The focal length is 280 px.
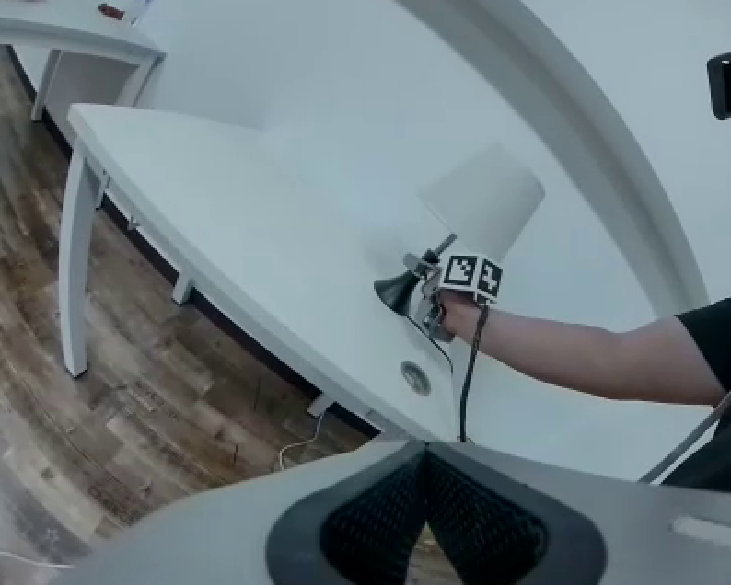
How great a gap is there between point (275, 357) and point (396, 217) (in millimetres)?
728

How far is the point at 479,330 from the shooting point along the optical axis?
38.8 cm

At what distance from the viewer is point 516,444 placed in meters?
1.042

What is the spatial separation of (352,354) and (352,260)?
0.868 ft

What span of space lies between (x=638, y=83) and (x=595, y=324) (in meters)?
0.782

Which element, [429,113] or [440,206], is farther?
[429,113]

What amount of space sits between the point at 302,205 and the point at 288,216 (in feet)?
0.333

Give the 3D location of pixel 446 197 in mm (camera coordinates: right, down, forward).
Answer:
(129, -158, 432)

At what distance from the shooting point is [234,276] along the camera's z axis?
33.0 cm

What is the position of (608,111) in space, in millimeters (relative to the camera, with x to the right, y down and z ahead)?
(590, -485, 472)

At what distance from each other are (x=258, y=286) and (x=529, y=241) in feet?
2.491

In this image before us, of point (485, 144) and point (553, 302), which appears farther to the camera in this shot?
point (553, 302)

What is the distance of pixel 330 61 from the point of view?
2.296 feet

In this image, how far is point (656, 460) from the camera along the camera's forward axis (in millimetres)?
807

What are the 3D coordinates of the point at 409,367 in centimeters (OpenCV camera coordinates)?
(7.0, 12.2, 43.8)

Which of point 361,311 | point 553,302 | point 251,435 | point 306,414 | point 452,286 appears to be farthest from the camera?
point 306,414

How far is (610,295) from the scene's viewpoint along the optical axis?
2.394ft

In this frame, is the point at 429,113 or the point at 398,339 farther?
the point at 429,113

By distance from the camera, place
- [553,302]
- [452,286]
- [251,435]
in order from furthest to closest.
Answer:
[251,435] → [553,302] → [452,286]

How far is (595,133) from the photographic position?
1.918 ft

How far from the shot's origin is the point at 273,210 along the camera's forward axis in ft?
1.679

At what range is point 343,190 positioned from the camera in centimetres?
82.7

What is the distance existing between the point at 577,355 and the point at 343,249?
0.480m
